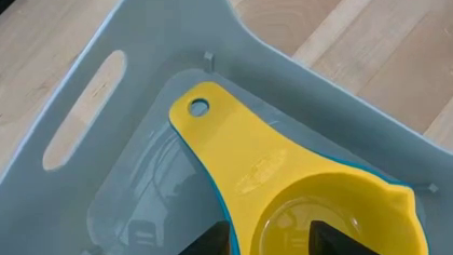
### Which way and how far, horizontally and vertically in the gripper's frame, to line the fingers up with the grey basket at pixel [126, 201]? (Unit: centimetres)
7.3cm left, 2.8cm down

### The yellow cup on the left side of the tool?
no

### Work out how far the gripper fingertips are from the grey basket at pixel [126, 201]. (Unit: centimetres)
11.5cm

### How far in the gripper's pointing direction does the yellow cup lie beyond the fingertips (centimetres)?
4.1cm

